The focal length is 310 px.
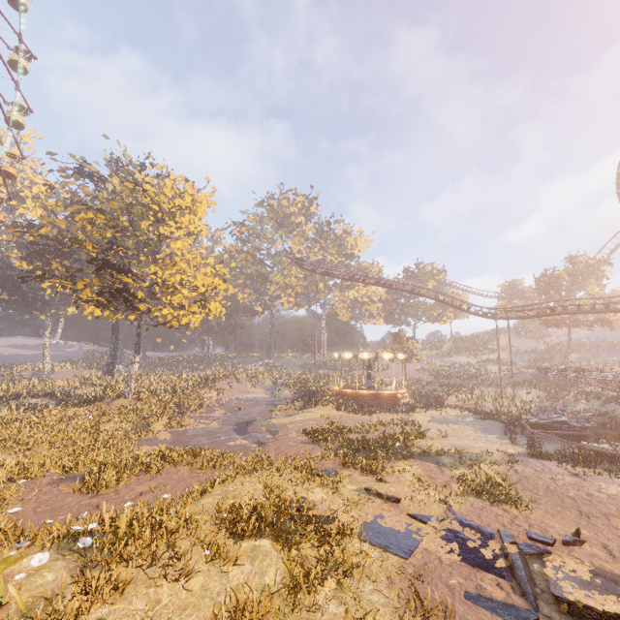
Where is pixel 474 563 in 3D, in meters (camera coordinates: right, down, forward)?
(3.79, 5.84, 7.15)

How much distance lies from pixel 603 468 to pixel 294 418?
16.9m

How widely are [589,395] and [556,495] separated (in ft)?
94.8

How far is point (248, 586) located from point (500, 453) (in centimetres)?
1341

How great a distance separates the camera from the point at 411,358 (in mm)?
45656

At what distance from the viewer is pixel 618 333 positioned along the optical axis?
5769 centimetres

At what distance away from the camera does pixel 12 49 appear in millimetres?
32438

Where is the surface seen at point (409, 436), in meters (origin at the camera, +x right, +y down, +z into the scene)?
(5.28, 6.72, 16.47)

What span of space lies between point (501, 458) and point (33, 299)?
200 feet

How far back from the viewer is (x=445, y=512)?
30.9 feet

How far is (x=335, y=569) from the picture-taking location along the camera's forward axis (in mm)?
6879

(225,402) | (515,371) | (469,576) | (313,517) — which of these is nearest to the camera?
(469,576)

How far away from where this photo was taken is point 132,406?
75.7 feet

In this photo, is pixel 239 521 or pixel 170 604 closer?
pixel 170 604

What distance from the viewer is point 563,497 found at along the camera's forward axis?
10438mm

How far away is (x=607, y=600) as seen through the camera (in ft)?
18.9

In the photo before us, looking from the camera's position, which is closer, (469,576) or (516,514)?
(469,576)

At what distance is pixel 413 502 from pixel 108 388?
26.5 m

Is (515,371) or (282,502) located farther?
(515,371)

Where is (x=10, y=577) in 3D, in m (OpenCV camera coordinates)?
(-5.06, 4.52, 5.23)

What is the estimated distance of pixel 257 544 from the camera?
23.7 feet

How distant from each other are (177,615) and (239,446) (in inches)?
474

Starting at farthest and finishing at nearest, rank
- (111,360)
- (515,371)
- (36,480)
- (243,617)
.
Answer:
(515,371) > (111,360) > (36,480) > (243,617)
